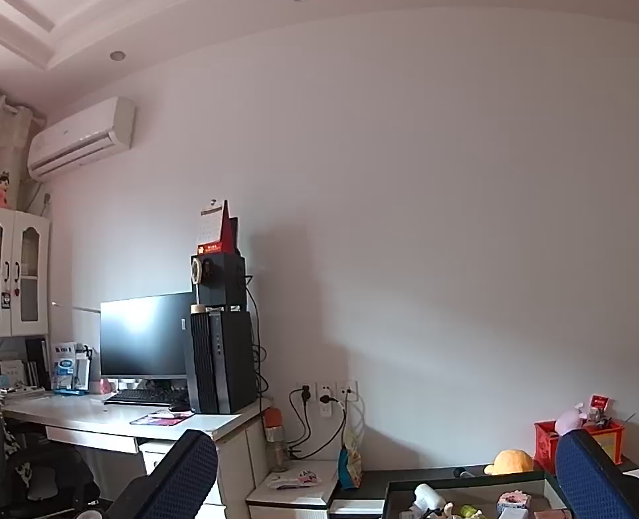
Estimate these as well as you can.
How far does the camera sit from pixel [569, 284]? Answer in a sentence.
Pixel [569, 284] sits about 146 centimeters away.
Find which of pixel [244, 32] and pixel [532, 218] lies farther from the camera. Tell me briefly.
Pixel [244, 32], I'd say.
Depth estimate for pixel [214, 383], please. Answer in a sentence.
I'd estimate 138 centimeters.
